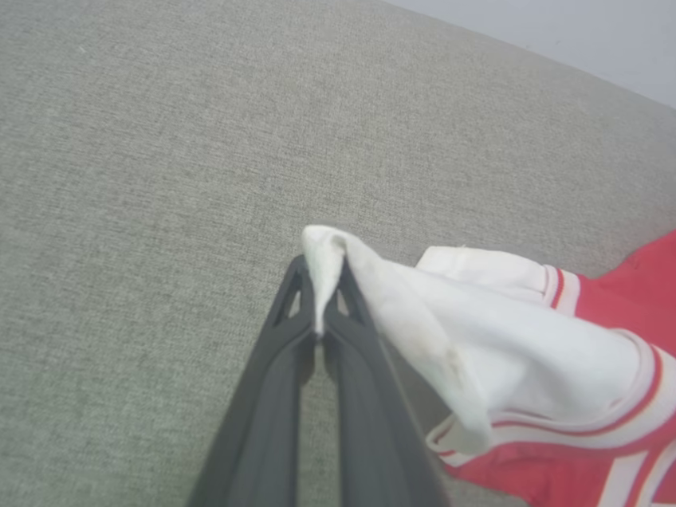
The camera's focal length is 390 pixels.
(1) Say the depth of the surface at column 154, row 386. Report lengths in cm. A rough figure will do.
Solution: Looks like 13 cm.
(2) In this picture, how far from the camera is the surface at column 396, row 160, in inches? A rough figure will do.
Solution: The depth is 8 in.
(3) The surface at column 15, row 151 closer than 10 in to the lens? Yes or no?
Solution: Yes
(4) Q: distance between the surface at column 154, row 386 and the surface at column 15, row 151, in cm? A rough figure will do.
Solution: About 12 cm.
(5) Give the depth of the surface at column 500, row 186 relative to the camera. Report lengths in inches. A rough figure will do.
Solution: That's 9 in.
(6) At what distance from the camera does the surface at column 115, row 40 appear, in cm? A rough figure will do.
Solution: I'd estimate 22 cm.
